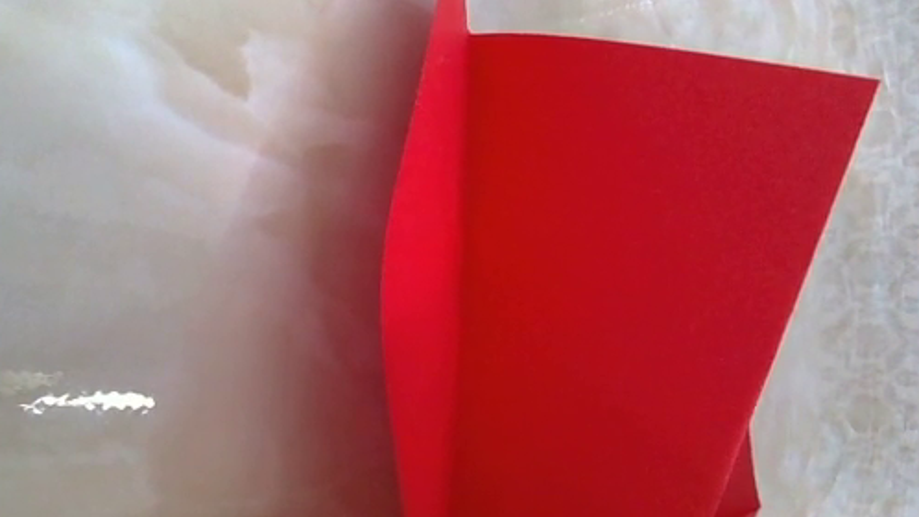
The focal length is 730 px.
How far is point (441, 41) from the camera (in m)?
0.11
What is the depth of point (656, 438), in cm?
10.5
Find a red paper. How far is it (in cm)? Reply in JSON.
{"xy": [609, 211], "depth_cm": 10.5}
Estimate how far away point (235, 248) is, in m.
0.10
